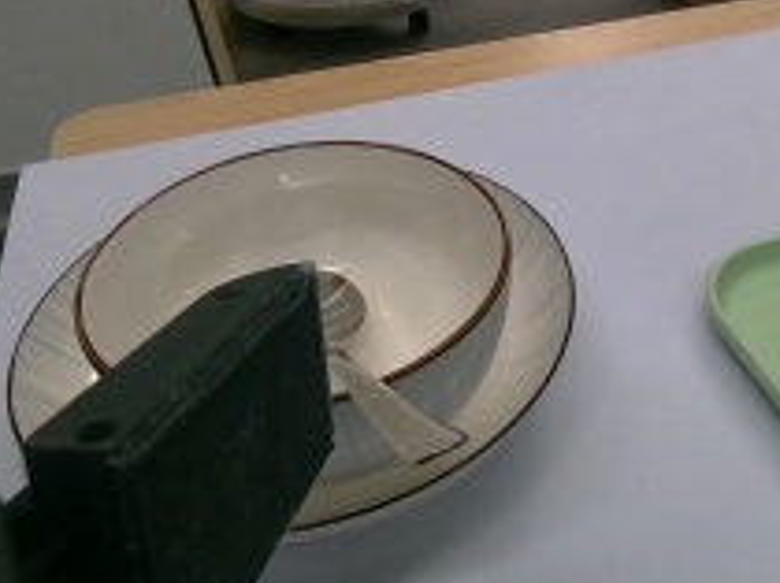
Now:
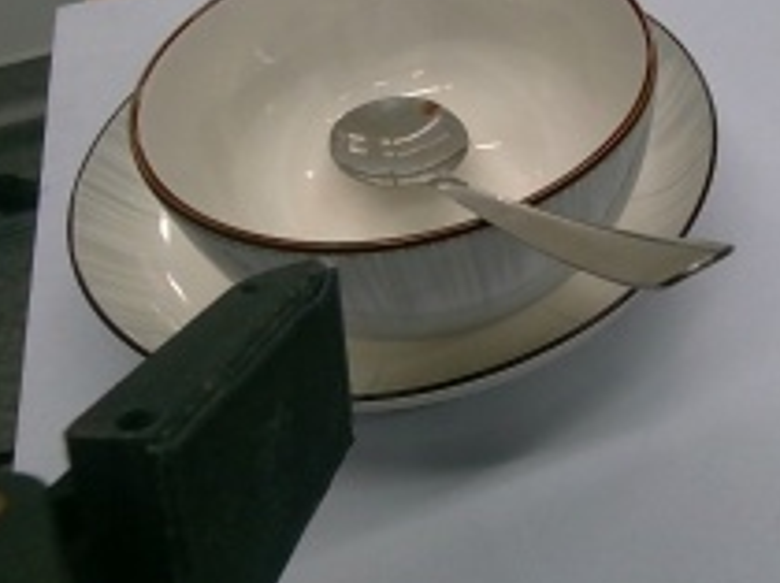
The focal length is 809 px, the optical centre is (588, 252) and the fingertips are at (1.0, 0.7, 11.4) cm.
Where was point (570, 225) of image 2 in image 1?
[402, 405]
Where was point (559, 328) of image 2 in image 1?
[424, 476]
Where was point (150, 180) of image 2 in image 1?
[82, 339]
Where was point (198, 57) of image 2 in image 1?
[143, 238]
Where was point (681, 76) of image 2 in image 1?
[550, 265]
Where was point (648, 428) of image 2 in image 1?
[498, 565]
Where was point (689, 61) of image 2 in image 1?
[559, 250]
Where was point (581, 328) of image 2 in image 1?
[440, 477]
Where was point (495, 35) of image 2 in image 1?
[394, 225]
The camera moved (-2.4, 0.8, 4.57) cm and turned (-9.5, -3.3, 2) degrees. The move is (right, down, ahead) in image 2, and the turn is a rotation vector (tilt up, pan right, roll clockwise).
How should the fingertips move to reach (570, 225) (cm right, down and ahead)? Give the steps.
Match in image 1: (402, 405)
Lens distortion: small
Without the rotation = (402, 405) rotated by (9.5, 3.3, -2) degrees = (456, 274)
Shift in x = 456 - 570 = -114 px
Pixels from centre = 456 - 588 = -132 px
Depth = (focal length × move right - pixels from centre × move ahead) / shift = (809 × (-2.4) - (-132) × 4.57) / (-114) = (-1941.6 - (-603.24)) / (-114) = -1338.36 / (-114) = 11.7 cm
Right of the camera = (x - centre x) × depth / focal length = (570 - 588) × 11.7 / 809 = -0.3 cm
Down from the camera = (y - centre y) × depth / focal length = (225 - 252) × 11.7 / 809 = -0.4 cm
Offset = (right, down, depth) - fingertips = (-0.3, -0.4, 11.7) - (1.0, 0.7, 11.4) = (-1.3, -1.1, 0.3) cm
Between the fingers? maybe
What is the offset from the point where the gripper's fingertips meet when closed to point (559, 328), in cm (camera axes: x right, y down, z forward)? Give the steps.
Match in image 1: (424, 476)
Lens distortion: small
Without the rotation = (424, 476) rotated by (9.5, 3.3, -2) degrees = (482, 340)
Shift in x = 482 - 559 = -77 px
Pixels from centre = 482 - 588 = -106 px
Depth = (focal length × move right - pixels from centre × move ahead) / shift = (809 × (-2.4) - (-106) × 4.57) / (-77) = (-1941.6 - (-484.42)) / (-77) = -1457.18 / (-77) = 18.9 cm
Right of the camera = (x - centre x) × depth / focal length = (559 - 588) × 18.9 / 809 = -0.7 cm
Down from the camera = (y - centre y) × depth / focal length = (328 - 252) × 18.9 / 809 = 1.8 cm
Offset = (right, down, depth) - fingertips = (-0.7, 1.8, 18.9) - (1.0, 0.7, 11.4) = (-1.7, 1.1, 7.5) cm
Between the fingers? no
